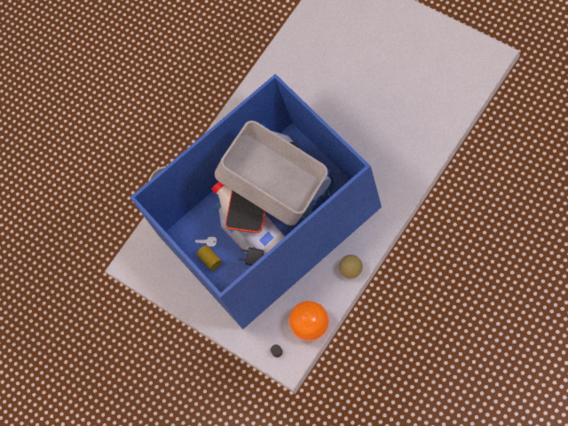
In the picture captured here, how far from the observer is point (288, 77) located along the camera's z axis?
2858 mm

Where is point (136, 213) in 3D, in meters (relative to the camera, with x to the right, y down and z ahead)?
(-0.440, 0.001, 3.714)

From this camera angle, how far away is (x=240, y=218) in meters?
2.570

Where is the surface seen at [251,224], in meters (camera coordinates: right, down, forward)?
(-0.067, 0.023, 2.564)

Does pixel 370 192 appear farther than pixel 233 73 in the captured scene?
No

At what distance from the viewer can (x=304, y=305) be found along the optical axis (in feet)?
8.430

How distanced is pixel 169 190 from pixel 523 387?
4.019 ft

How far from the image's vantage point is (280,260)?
2.525 metres

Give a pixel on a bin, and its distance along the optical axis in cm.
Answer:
(271, 172), 255.6 cm

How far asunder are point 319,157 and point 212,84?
114.1 cm

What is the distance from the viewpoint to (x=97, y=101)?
3.882m

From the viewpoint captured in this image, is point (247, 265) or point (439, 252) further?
point (439, 252)

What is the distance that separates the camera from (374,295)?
3.488 meters

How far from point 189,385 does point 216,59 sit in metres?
1.034

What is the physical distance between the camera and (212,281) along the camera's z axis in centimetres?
269.9

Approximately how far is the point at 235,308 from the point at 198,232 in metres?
0.272

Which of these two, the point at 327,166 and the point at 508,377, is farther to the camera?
the point at 508,377

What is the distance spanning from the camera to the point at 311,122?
103.95 inches

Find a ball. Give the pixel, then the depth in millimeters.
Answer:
(351,266), 2608 millimeters
